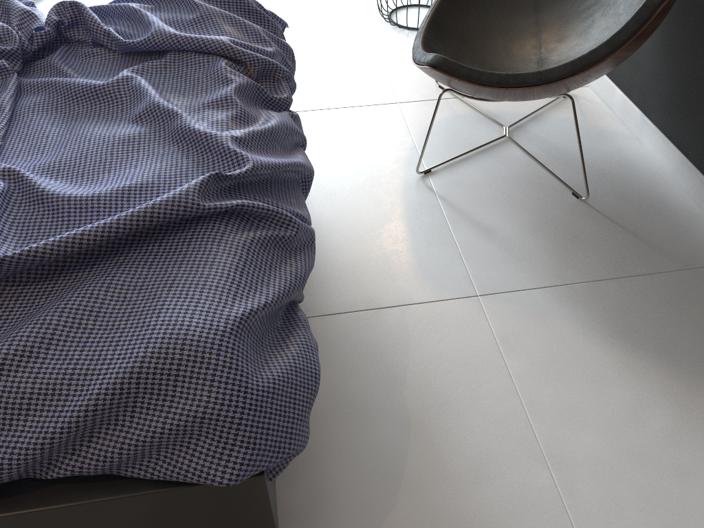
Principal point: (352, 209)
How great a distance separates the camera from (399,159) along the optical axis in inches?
88.6

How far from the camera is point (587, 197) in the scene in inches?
80.2

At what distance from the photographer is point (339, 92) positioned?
8.60 ft

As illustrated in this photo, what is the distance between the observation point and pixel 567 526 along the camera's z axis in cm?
127

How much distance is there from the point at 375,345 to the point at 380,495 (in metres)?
0.40

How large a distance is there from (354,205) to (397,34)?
1.34 meters

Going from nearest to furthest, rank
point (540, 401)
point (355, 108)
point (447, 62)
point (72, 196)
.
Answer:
point (72, 196) → point (540, 401) → point (447, 62) → point (355, 108)

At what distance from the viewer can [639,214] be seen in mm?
2018

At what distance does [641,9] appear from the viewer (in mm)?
1692

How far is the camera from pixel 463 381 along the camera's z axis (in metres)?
1.54

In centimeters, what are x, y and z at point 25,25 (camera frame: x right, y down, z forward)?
(-92, -52, 171)

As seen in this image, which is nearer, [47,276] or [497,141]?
[47,276]

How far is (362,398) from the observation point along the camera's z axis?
1.50 meters

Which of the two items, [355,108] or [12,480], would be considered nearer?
[12,480]

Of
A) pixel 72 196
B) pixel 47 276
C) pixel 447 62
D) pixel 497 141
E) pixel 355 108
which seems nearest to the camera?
pixel 47 276

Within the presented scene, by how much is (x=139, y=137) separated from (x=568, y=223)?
135cm

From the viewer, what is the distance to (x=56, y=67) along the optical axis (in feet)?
5.49

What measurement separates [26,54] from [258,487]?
1.34 meters

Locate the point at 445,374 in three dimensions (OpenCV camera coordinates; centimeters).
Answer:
(24, 42, 155)

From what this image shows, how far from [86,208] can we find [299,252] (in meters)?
0.44

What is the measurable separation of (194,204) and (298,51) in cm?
190

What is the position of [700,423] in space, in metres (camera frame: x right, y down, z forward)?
(0.83, 0.51, 1.45)

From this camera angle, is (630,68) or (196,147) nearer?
(196,147)
